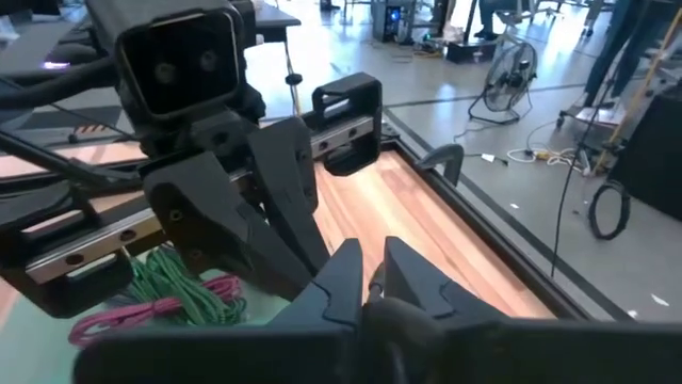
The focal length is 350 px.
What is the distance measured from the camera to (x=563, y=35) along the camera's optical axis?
5093 mm

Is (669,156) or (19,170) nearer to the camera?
(19,170)

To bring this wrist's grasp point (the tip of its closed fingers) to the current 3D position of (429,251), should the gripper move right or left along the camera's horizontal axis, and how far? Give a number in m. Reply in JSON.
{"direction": "right", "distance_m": 0.111}

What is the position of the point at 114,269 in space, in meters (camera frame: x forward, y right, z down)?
(0.152, -0.099, 0.033)

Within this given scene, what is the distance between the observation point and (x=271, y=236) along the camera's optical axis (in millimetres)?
130

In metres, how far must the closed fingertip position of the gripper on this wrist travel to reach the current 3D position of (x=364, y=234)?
0.372

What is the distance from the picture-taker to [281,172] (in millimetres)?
142

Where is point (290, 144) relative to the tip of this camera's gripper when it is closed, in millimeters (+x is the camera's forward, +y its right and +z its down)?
(39, -31, -40)

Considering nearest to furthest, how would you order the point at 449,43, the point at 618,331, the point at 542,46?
the point at 618,331 → the point at 449,43 → the point at 542,46

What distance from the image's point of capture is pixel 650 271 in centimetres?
156.6

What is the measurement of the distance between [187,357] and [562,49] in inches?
227.22

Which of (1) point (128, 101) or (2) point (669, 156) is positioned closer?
(1) point (128, 101)

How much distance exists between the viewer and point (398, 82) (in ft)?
11.503

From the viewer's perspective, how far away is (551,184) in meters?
2.117

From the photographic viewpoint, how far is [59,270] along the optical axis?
133 mm

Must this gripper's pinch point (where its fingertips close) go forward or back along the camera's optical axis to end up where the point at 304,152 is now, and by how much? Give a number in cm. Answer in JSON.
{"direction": "forward", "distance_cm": 4.7}

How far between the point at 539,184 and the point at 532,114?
113.4 centimetres

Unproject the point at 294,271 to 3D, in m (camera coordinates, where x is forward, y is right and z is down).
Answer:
(0.126, -0.016, 0.028)

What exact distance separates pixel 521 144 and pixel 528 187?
578mm

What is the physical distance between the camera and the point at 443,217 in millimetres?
514

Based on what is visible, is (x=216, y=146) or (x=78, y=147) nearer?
(x=216, y=146)

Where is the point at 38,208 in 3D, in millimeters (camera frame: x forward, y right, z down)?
(128, -112, 5)

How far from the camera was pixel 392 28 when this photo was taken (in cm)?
451.2

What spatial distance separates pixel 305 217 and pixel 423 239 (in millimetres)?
367

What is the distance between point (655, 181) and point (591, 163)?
37.4 cm

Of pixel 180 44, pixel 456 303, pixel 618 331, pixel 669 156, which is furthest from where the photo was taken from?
pixel 669 156

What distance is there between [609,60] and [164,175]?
3171 millimetres
